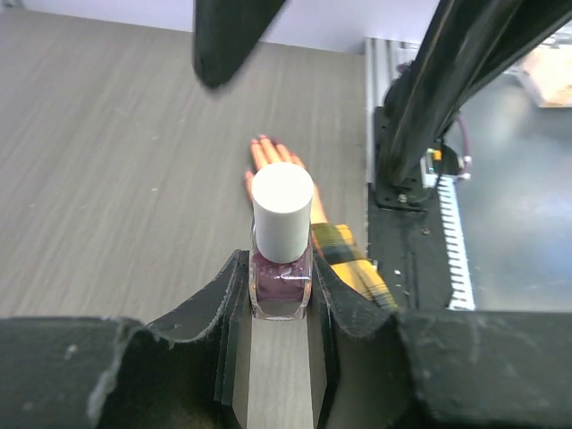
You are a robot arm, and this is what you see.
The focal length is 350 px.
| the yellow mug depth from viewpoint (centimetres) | No yellow mug in view. |
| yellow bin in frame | No. |
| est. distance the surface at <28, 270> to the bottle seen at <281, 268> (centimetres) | 42 |
